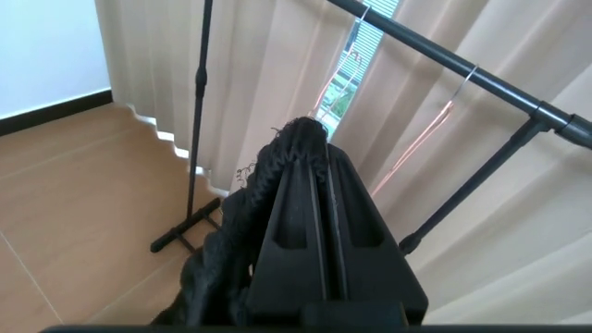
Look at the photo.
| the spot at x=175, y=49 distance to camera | 127.4 cm |
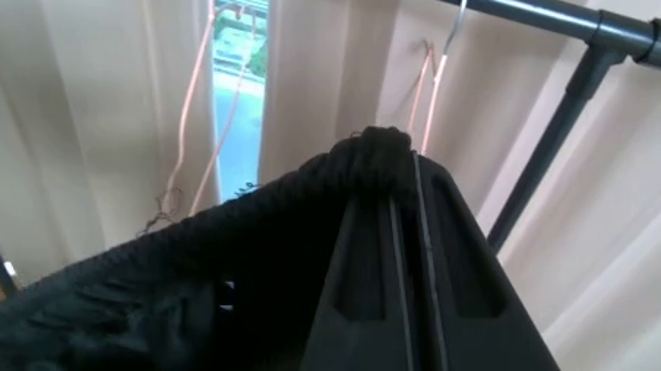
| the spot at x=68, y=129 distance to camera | 91.6 cm |
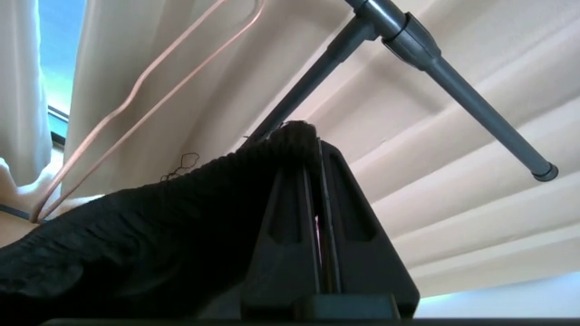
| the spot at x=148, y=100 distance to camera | 69.4 cm |
